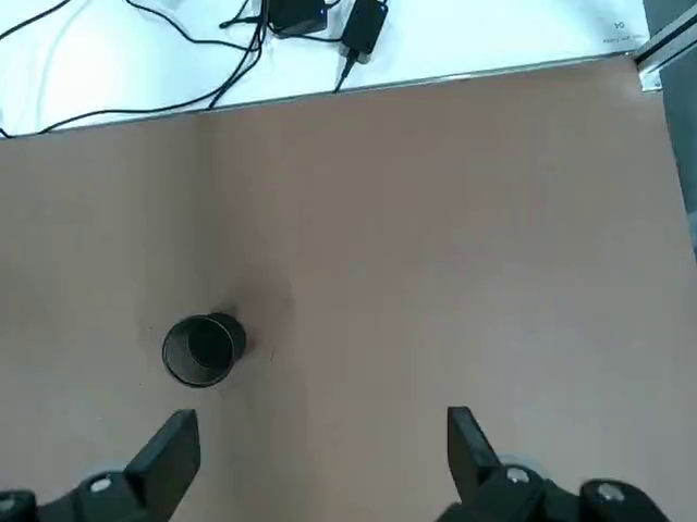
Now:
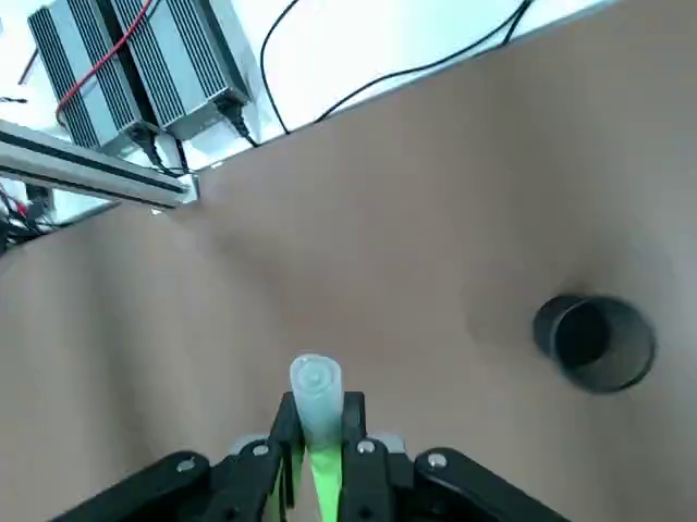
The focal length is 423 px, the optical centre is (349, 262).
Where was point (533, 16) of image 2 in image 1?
[234, 93]
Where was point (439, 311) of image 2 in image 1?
[119, 315]
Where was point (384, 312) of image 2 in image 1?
[72, 311]
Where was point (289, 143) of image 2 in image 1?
[6, 147]
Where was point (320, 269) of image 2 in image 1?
[19, 265]
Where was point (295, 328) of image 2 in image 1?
out of view
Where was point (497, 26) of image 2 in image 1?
[206, 93]
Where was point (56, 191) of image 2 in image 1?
out of view
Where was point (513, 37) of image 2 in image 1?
[216, 106]
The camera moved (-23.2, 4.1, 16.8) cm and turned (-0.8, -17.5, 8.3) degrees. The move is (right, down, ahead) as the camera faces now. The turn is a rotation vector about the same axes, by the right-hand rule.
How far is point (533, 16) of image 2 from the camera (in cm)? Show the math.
Match in image 1: (234, 93)
Lens distortion: small
With the camera's turn undone = (234, 93) rotated by (0.8, 17.5, -8.3) degrees = (343, 102)
Parallax in x = 343 - 533 = -190 px
Pixels from centre = 343 - 349 = -6 px
Depth = (focal length · move right - pixels from centre · move ahead) / parallax = (423 · (-23.2) - (-6) · 16.8) / (-190) = (-9813.6 - (-100.8)) / (-190) = -9712.8 / (-190) = 51.1 cm
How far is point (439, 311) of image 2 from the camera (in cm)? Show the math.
Match in image 1: (119, 315)
Lens distortion: small
With the camera's turn undone = (119, 315) rotated by (0.8, 17.5, -8.3) degrees = (275, 324)
Parallax in x = 275 - 439 = -164 px
Pixels from centre = 275 - 349 = -74 px
Depth = (focal length · move right - pixels from centre · move ahead) / parallax = (423 · (-23.2) - (-74) · 16.8) / (-164) = (-9813.6 - (-1243.2)) / (-164) = -8570.4 / (-164) = 52.3 cm
